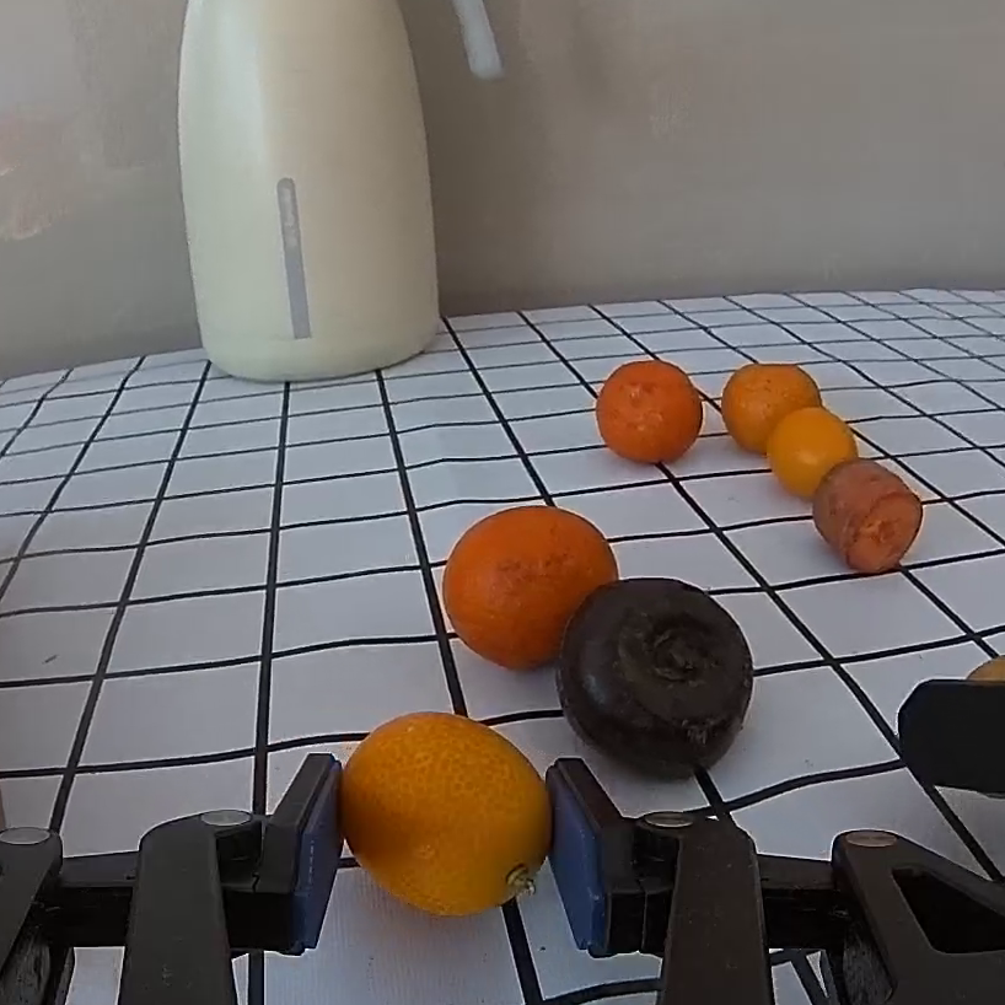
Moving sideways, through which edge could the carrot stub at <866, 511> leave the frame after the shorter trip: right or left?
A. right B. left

A.

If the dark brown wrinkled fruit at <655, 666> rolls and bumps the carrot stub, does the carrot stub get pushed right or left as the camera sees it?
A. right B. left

A.

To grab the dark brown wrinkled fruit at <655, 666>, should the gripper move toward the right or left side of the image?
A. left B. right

B.

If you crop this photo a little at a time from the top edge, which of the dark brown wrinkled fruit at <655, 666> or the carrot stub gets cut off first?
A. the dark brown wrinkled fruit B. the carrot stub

B.

